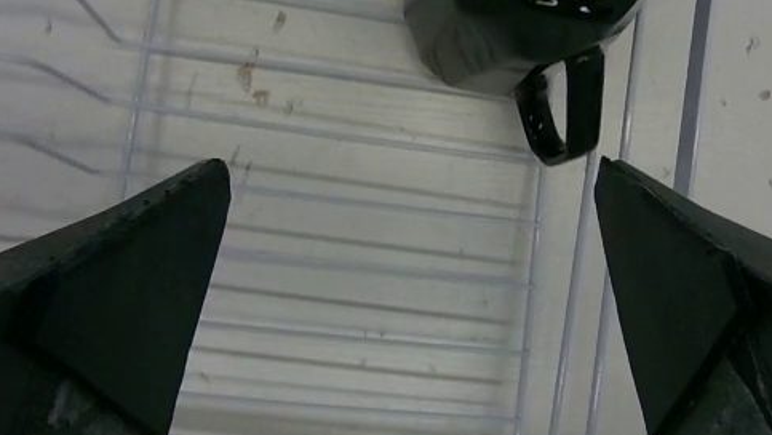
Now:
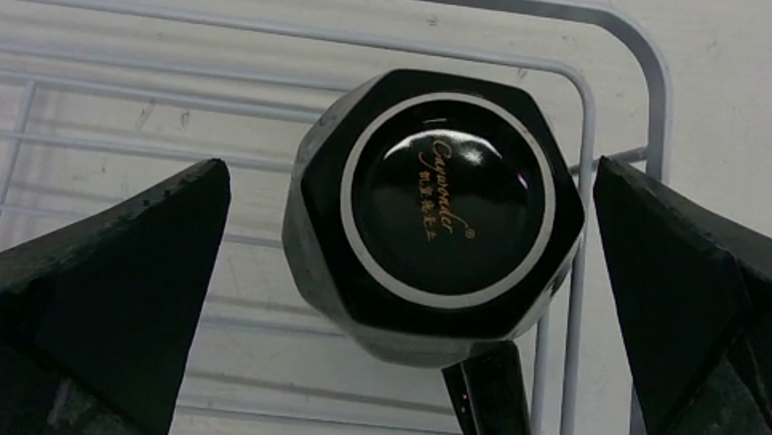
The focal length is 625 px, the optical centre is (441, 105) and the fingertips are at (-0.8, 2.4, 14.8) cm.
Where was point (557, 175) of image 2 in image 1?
out of view
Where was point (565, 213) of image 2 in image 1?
out of view
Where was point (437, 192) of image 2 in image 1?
out of view
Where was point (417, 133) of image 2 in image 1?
out of view
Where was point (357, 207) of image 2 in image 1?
out of view
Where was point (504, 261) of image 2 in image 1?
out of view
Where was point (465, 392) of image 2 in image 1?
[548, 103]
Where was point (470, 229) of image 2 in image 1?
out of view
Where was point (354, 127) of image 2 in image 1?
out of view
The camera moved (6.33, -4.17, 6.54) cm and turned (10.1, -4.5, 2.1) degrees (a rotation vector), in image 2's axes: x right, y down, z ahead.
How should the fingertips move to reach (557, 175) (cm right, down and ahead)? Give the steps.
Match in image 1: out of view, so can't triangulate
Estimated depth: about 13.9 cm
Right of the camera = (x - centre x) * depth / focal length = (557 - 441) * 13.9 / 625 = 2.6 cm
Down from the camera = (y - centre y) * depth / focal length = (175 - 105) * 13.9 / 625 = 1.6 cm
Offset = (right, down, depth) - fingertips = (2.6, 1.6, 13.9) - (-0.8, 2.4, 14.8) = (3.4, -0.8, -0.9) cm
If I closed now, would that point be between the fingertips? maybe
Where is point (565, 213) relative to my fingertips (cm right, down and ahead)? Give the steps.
Match in image 1: out of view, so can't triangulate
Estimated depth: about 13.7 cm
Right of the camera = (x - centre x) * depth / focal length = (565 - 441) * 13.7 / 625 = 2.7 cm
Down from the camera = (y - centre y) * depth / focal length = (213 - 105) * 13.7 / 625 = 2.4 cm
Offset = (right, down, depth) - fingertips = (2.7, 2.4, 13.7) - (-0.8, 2.4, 14.8) = (3.5, 0.0, -1.1) cm
If I closed now, would that point be between the fingertips? maybe
